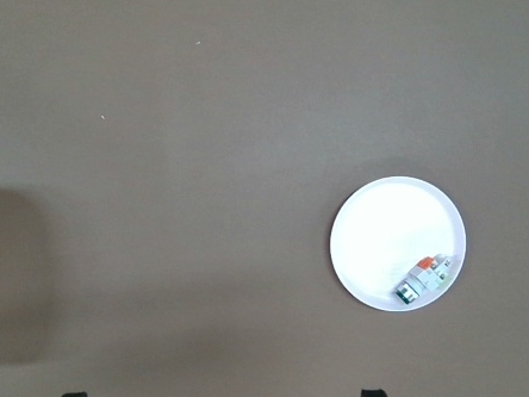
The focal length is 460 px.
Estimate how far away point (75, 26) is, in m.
0.635
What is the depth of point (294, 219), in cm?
64.5
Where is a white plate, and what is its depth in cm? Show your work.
Pixel: (385, 223)
Edges: (329, 244), (466, 244)
Span in pixels = 466 − 329 = 137 px
Physical span ≈ 18.8 cm
Depth = focal length × physical span / span in pixels = 460 × 18.8 / 137 = 63.1 cm
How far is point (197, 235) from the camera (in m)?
0.650
